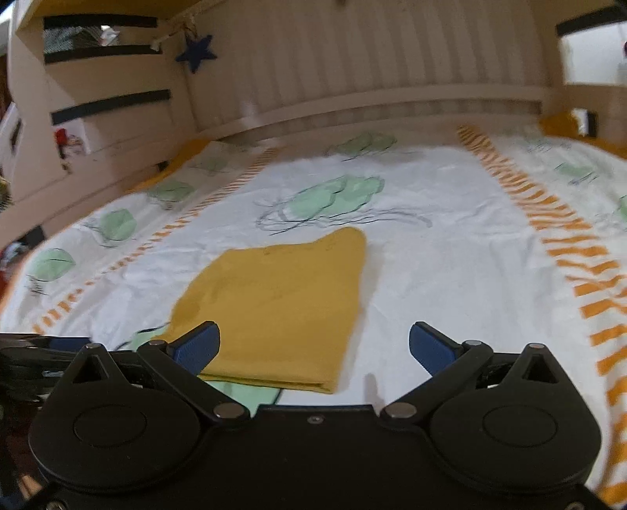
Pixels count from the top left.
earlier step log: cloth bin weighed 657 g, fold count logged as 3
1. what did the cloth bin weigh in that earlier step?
the cloth bin weighed 657 g.
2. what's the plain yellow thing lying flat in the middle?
it's a folded piece of mustard-yellow cloth.
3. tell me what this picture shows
a black gripper with blue pads is held open in front of a folded mustard cloth on a bed with a white, green and orange patterned cover.
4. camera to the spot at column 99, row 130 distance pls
Approx. 89.5 cm
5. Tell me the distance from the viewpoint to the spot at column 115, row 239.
Approx. 69.7 cm
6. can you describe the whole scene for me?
a pale wooden bed frame surrounds a white cover printed with green leaf-like shapes and orange stripes, and a folded mustard cloth lies on it. a dark blue star hangs near the back left corner. the open black gripper fills the bottom of the view.
